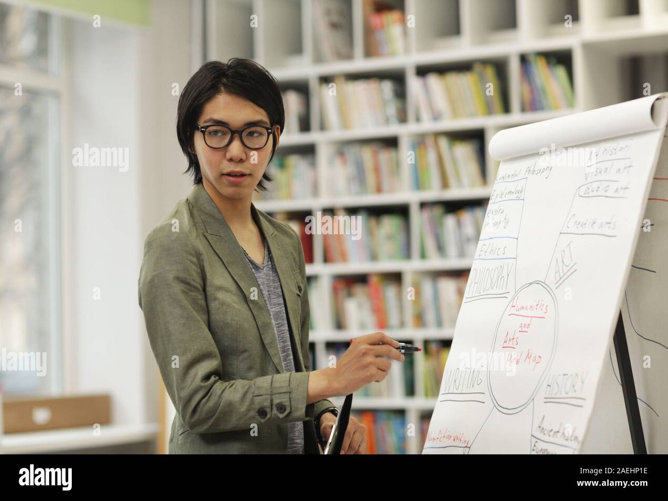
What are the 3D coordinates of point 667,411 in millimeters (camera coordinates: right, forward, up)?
(699, 1628, -338)

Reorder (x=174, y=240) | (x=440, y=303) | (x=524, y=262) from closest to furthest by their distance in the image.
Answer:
(x=174, y=240) < (x=524, y=262) < (x=440, y=303)

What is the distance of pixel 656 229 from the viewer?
164 centimetres

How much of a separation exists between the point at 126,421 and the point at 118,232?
3.09ft

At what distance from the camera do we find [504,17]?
3.72m

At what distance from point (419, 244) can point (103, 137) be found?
5.61 ft

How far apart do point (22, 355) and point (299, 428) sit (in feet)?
8.82

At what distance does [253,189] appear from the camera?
162 centimetres

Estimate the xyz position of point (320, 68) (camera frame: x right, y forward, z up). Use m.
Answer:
(-0.06, 3.71, 0.87)

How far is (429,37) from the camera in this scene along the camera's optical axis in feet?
12.1

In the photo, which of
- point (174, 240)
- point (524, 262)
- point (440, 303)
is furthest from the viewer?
point (440, 303)

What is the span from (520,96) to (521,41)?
9.3 inches

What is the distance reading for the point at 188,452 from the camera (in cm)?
147

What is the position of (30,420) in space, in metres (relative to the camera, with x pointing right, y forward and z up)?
(-1.39, 3.54, -0.78)

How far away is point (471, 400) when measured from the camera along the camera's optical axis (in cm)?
172

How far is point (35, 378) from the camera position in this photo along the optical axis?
3.86 m

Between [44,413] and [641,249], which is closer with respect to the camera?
[641,249]

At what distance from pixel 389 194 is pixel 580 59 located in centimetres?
101

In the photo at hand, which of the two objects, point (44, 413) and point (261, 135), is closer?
point (261, 135)

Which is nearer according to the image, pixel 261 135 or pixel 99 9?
pixel 261 135

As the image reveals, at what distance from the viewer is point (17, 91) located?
12.4 ft

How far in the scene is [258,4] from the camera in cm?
388

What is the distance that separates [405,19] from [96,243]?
6.23 feet
